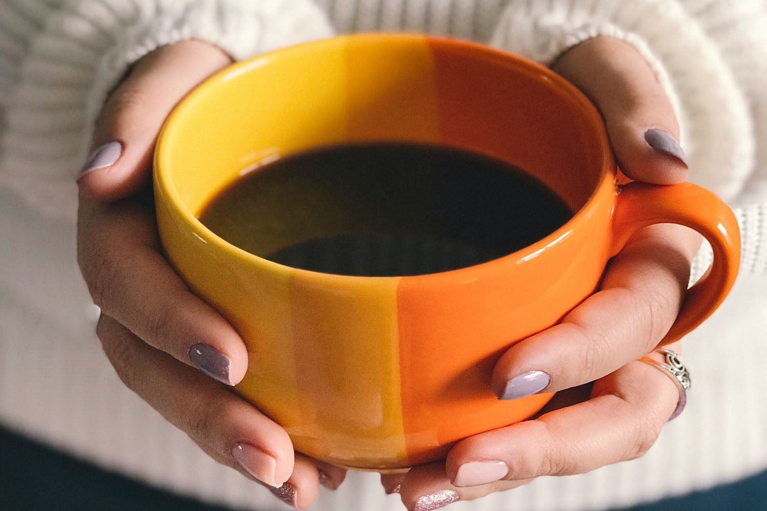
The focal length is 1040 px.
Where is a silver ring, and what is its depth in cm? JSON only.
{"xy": [674, 375], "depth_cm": 28.7}
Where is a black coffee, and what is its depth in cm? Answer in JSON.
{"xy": [386, 210], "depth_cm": 28.4}
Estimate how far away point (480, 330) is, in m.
0.211
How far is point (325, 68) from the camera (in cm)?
27.6
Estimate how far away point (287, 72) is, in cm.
27.0
